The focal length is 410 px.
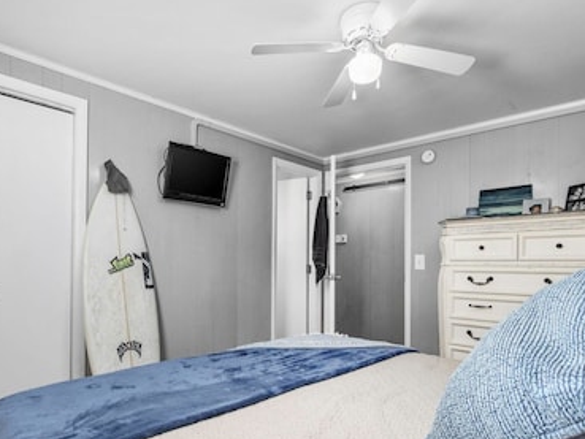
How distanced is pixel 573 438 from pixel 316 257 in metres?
3.68

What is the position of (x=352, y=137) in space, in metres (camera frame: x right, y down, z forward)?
(0.54, -0.74, 4.01)

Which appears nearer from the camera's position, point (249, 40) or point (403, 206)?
point (249, 40)

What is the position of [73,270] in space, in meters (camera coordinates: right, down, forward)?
(-1.42, 0.34, 2.58)

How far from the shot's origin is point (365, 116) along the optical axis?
349cm

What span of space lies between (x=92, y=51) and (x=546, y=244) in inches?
120

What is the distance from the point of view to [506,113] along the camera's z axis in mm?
3462

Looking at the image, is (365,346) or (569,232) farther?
(569,232)

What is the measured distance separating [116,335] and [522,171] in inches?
130

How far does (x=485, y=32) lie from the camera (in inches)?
93.0

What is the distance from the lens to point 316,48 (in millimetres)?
1989

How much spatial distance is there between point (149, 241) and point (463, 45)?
236 cm

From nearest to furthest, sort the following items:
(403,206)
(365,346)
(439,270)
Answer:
(365,346), (439,270), (403,206)

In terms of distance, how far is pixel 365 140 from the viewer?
13.5 feet

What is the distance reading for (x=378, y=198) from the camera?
486cm

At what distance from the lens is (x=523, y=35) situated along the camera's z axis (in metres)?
2.40

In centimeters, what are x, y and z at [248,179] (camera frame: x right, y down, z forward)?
(-42, -34, 385)

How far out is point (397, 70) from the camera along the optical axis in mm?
2730

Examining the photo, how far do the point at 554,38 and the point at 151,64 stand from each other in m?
2.27

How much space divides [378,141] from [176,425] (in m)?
3.60

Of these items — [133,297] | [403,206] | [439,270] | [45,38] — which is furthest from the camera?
[403,206]

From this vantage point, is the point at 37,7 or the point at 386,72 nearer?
the point at 37,7

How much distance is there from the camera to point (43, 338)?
2.39 meters
